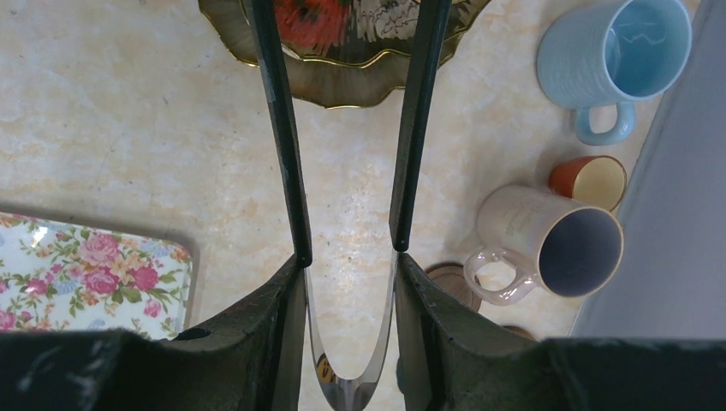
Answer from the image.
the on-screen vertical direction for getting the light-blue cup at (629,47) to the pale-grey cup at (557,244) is down
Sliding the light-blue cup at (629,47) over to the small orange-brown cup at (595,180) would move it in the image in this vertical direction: down.
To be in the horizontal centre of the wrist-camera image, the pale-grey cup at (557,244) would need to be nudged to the left.
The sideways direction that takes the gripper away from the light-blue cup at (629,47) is left.
